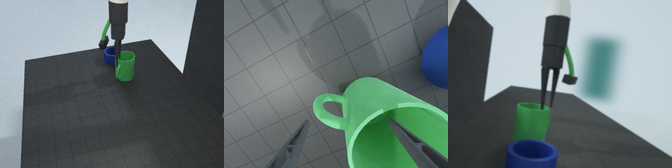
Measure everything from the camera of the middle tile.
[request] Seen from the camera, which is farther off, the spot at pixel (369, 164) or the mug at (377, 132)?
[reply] mug at (377, 132)
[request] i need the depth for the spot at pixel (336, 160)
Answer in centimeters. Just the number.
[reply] 20.7
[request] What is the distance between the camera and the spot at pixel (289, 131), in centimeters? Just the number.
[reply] 19.4
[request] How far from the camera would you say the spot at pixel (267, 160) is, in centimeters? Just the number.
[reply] 20.9
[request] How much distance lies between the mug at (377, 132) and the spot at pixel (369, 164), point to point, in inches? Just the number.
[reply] 2.4
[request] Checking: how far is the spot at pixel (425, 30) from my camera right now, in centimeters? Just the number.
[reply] 15.6
